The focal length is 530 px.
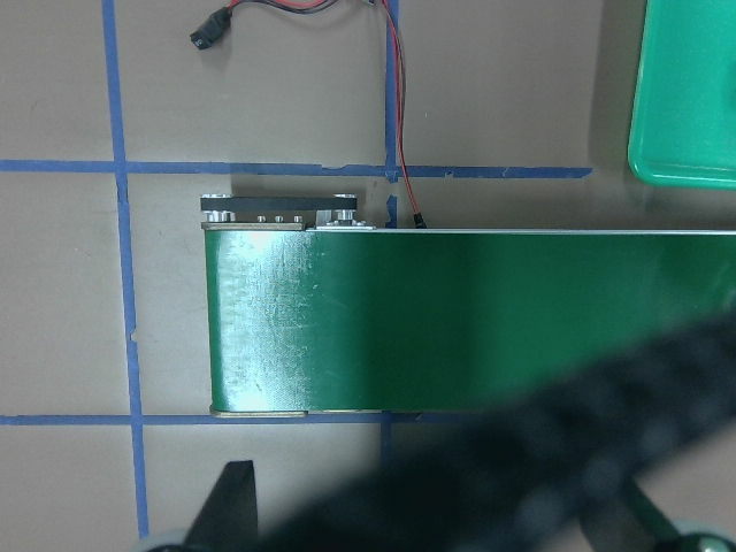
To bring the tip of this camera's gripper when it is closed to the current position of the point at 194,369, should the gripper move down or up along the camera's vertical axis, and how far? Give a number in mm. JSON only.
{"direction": "down", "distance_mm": 29}

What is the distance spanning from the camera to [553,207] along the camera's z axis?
495 mm

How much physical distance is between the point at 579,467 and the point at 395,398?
8.69 inches

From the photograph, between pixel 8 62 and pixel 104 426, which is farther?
pixel 104 426

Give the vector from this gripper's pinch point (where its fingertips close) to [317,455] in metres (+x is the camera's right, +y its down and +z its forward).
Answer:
(-0.065, 0.118, 0.367)

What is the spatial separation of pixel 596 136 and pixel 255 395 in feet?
1.238

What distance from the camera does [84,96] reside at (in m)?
0.459

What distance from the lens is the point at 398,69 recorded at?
0.466 meters

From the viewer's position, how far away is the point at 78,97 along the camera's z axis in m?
0.459

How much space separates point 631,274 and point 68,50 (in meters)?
0.509

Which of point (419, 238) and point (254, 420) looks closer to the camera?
point (419, 238)

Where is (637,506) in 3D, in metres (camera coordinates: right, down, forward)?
(0.058, 0.050, 0.116)

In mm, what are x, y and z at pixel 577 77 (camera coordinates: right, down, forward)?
(184, -179, 475)

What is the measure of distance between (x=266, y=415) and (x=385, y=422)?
13.3 cm

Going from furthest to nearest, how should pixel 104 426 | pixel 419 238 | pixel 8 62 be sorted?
1. pixel 104 426
2. pixel 8 62
3. pixel 419 238

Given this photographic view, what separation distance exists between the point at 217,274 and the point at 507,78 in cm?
30.2

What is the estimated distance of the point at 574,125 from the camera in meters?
0.482

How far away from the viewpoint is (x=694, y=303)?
446 millimetres

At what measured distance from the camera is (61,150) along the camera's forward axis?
1.530ft

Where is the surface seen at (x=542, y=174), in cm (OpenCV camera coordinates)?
(15.7, -9.5, 48.9)

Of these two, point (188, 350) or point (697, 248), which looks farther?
point (188, 350)

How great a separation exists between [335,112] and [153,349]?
0.906ft

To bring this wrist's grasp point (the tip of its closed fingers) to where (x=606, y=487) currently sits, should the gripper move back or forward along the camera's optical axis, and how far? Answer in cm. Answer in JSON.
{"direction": "back", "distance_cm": 2.6}

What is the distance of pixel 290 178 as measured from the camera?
479 millimetres

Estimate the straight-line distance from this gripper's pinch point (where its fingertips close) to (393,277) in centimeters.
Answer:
27.3

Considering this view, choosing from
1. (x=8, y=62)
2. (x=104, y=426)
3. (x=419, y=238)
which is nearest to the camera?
(x=419, y=238)

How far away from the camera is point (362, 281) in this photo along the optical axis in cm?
42.7
